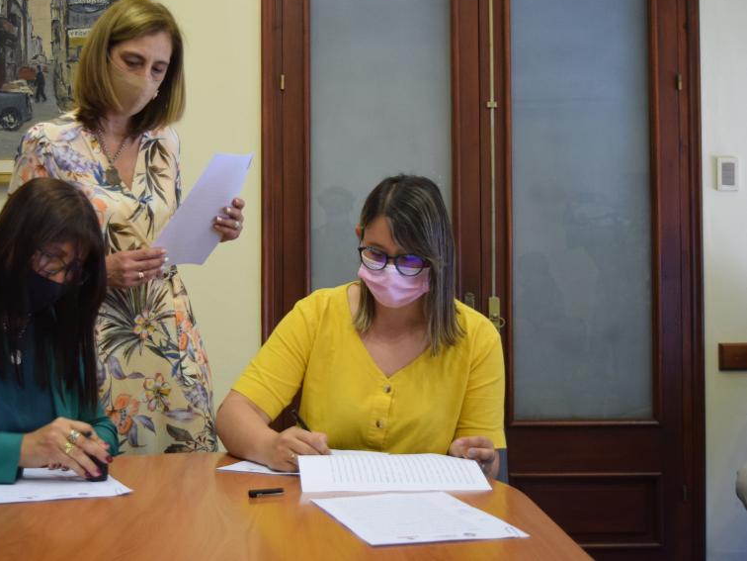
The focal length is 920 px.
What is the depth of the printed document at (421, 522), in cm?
128.7
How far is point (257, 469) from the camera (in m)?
1.644
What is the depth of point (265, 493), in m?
1.445
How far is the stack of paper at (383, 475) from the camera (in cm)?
153.2
